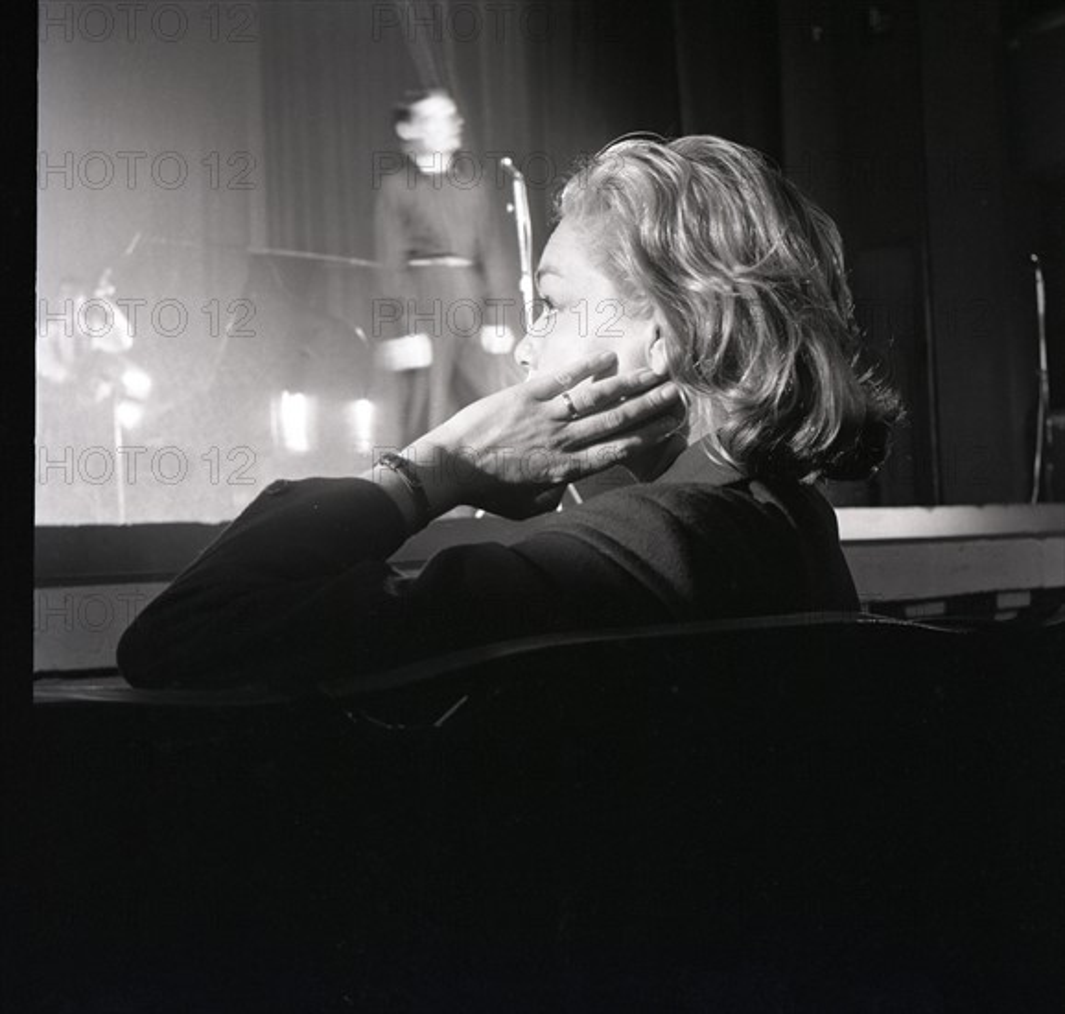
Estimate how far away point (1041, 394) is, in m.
1.162
